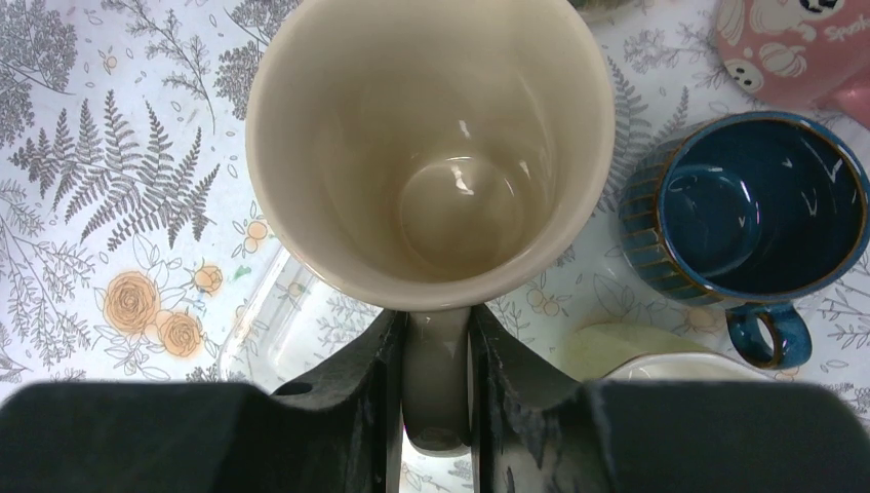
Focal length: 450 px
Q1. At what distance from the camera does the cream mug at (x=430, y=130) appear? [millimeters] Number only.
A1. 163

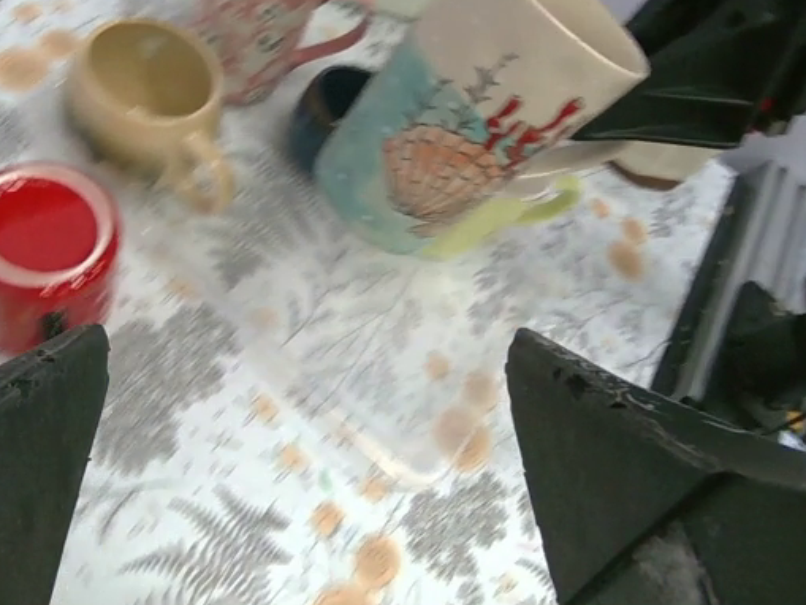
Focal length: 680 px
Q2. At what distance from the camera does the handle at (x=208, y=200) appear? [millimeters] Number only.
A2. 433

